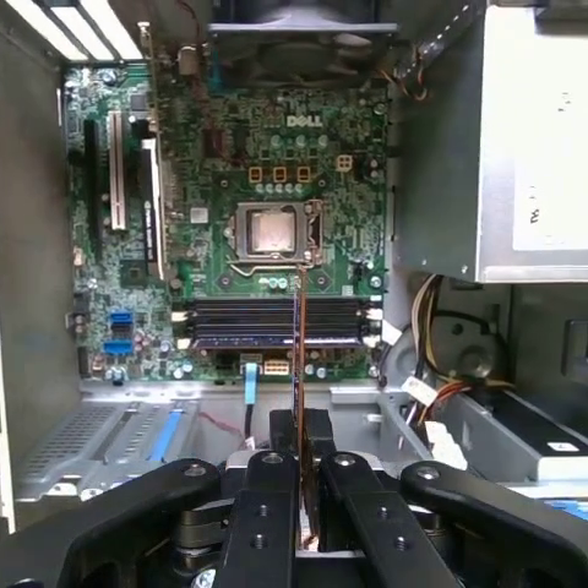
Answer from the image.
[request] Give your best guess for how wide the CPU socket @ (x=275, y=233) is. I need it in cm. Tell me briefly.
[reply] About 4.7 cm.
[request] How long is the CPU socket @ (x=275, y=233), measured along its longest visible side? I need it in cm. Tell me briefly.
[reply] close to 7.0 cm
